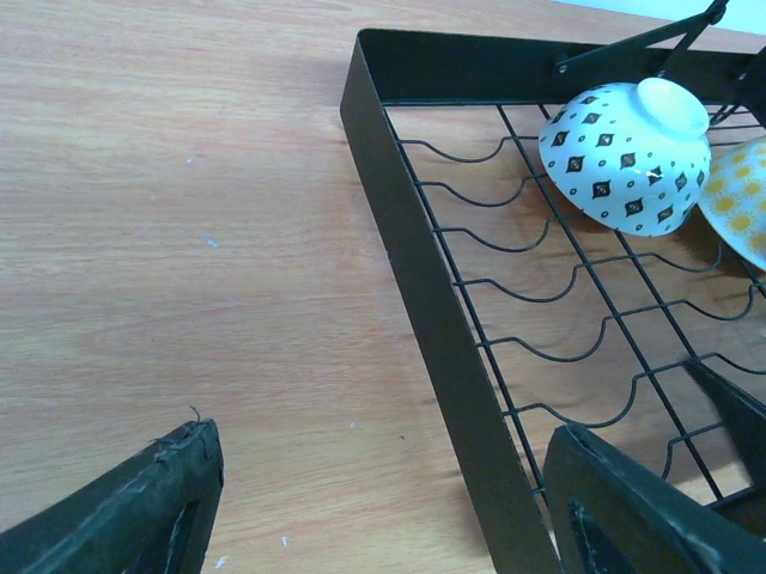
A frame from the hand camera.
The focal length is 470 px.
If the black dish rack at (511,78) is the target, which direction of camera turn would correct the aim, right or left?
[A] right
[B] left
[A]

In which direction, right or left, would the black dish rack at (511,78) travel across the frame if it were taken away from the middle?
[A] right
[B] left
[A]

